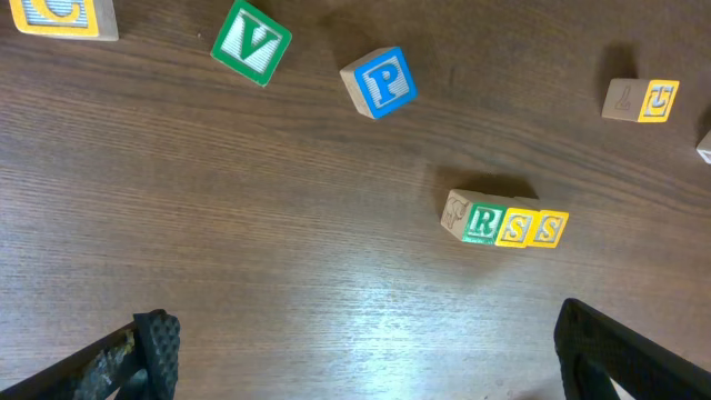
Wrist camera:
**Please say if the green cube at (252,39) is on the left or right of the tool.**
Left

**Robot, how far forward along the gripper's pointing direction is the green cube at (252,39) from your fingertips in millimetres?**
121mm

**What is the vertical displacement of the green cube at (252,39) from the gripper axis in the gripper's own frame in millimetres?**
66mm up

